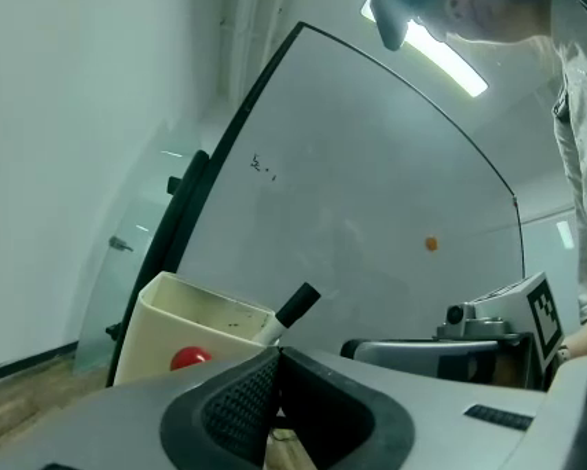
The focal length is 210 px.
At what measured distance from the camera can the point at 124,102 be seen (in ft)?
3.78

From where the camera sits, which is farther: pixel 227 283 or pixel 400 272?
pixel 400 272

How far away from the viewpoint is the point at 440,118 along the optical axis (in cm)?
59.8

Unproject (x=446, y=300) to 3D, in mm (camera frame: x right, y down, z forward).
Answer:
(335, 137, 390)

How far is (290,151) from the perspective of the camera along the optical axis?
1.096 ft

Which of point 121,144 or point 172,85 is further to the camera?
point 172,85

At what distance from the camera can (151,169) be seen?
1.79 metres

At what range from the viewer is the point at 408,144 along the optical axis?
1.536ft

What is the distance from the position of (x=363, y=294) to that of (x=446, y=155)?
52.5 cm

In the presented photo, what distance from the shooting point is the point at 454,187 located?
50.7 centimetres

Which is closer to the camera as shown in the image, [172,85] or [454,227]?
[454,227]

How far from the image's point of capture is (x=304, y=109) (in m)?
0.37

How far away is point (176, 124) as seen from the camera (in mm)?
1919

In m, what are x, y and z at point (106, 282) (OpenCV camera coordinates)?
(-1.729, 0.422, 1.469)

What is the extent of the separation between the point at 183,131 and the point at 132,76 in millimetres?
982

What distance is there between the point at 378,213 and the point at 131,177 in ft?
6.72

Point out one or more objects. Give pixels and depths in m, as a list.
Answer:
- marker (297, 304): 0.163 m
- tray (173, 325): 0.131 m

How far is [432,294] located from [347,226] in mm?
242
